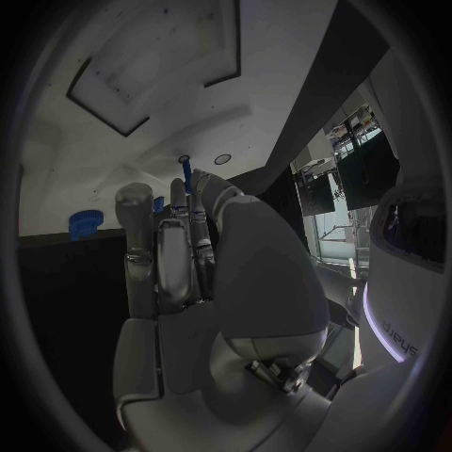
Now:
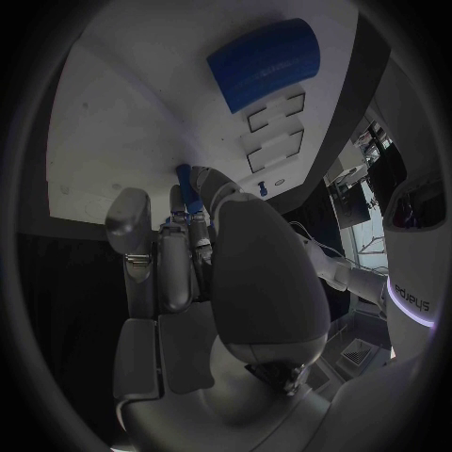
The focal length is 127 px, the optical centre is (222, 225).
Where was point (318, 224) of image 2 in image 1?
[282, 211]
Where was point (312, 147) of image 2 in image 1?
[280, 99]
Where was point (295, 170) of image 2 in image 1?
[250, 143]
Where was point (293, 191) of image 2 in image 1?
[251, 176]
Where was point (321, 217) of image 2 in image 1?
[285, 205]
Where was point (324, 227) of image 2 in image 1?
[287, 214]
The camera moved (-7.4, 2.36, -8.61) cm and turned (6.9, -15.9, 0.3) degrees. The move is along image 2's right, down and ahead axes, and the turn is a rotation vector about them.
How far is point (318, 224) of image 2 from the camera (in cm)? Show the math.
In image 1: (282, 211)
Lens distortion: too large to triangulate
Depth by eye ≈ 106.9 cm
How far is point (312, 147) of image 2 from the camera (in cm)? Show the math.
In image 1: (280, 99)
Lens distortion: too large to triangulate
Depth by eye ≈ 16.3 cm
